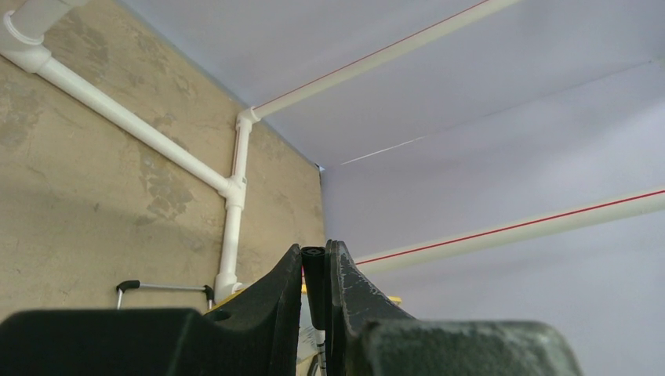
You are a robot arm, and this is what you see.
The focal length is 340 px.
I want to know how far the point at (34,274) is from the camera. Approx. 0.332 m.
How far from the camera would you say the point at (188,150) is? Approx. 0.572 m.
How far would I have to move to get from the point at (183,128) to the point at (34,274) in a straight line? Approx. 0.312 m.
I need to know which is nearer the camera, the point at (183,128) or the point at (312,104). The point at (183,128).
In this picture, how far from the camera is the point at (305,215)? Approx. 0.900 m.
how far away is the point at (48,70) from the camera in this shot Approx. 0.374 m.
